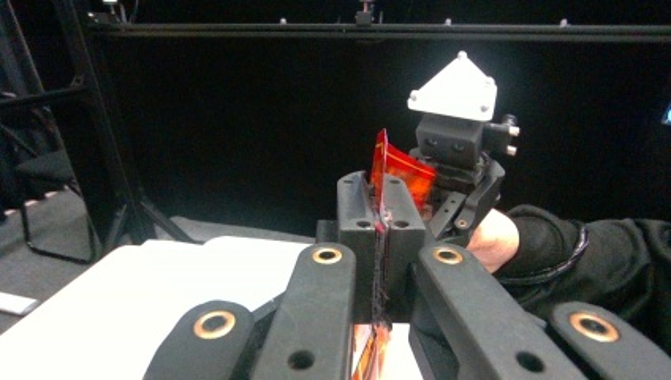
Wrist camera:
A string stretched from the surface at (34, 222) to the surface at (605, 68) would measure 2.804 m.
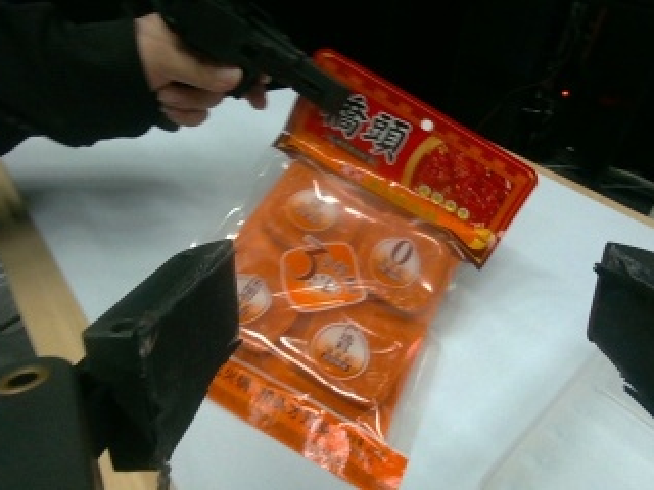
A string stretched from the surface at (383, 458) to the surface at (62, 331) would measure 0.224 m.
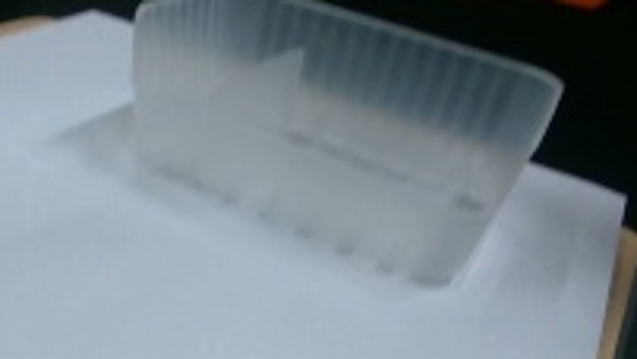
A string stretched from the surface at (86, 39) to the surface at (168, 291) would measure 0.361 m.
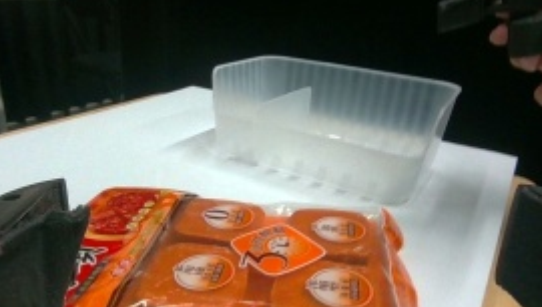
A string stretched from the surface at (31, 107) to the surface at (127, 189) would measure 2.413 m.
